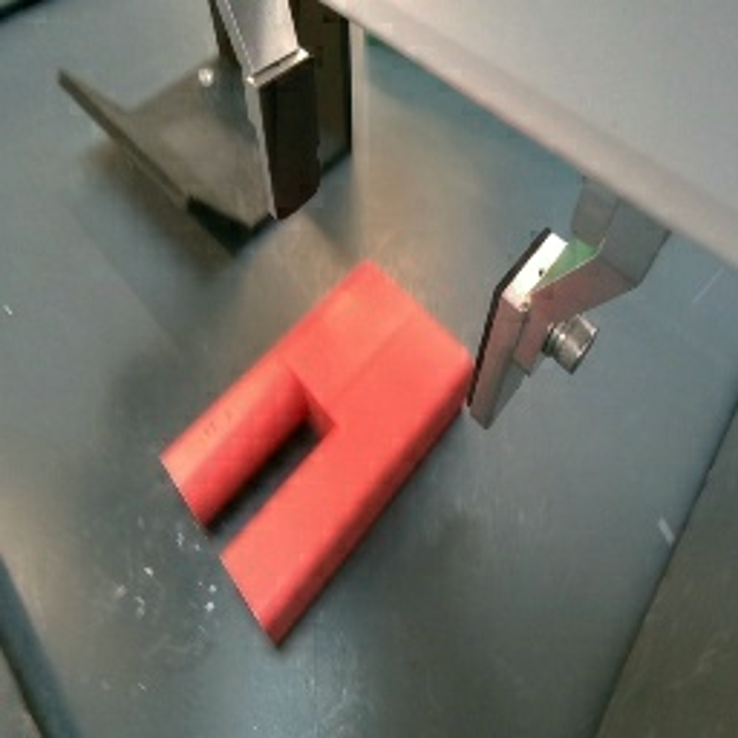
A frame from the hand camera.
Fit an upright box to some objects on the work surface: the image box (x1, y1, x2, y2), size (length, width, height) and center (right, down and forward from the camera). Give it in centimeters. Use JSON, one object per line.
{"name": "red U-shaped block", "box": [161, 262, 473, 643], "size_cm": [9.9, 6.1, 2.4], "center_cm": [-1.5, 1.8, 16.9]}

